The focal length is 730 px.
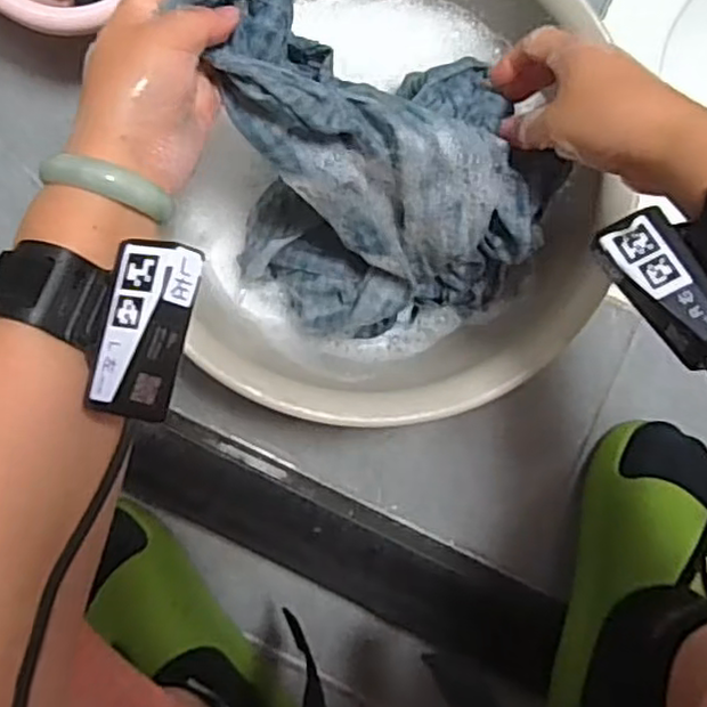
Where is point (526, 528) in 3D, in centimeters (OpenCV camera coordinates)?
(12.8, 12.6, 64.9)

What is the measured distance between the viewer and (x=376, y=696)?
26.23 inches

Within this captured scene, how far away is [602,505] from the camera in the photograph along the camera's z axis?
2.008 ft

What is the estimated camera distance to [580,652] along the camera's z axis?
0.605 metres

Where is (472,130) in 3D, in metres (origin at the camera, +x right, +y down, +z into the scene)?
(0.070, -0.138, 0.439)

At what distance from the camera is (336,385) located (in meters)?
0.522

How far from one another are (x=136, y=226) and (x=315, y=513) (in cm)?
33.2

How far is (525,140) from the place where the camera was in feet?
1.397

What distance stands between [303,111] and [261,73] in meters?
0.035

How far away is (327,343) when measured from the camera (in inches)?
22.20

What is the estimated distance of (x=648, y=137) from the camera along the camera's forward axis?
35.8 cm

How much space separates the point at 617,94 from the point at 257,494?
375 millimetres

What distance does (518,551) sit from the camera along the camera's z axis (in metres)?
0.650

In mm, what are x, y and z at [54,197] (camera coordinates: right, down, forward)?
(-134, -70, 304)

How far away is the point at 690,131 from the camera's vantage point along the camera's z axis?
34.9cm
